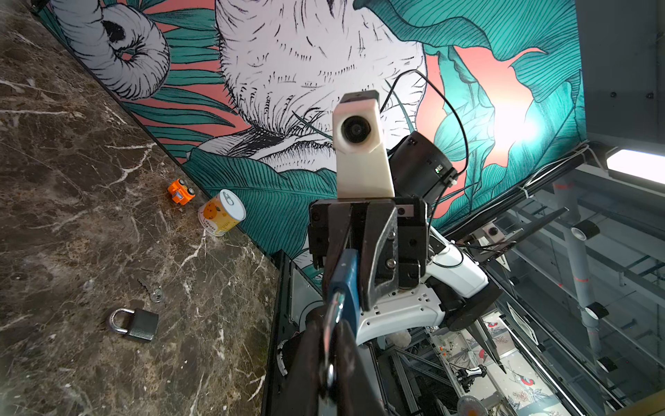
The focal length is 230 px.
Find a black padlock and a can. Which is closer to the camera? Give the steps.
Black padlock: pixel (139, 331), depth ~ 27.5 cm
Can: pixel (222, 211), depth ~ 47.6 cm
Depths: 27.5 < 47.6
Closer to the camera: black padlock
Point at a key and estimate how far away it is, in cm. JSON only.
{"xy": [156, 292], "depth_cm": 32.6}
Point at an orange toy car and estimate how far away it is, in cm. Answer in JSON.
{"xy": [181, 192], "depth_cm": 44.9}
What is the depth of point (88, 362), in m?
0.232
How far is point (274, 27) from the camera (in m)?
0.512
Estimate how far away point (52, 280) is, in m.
0.242
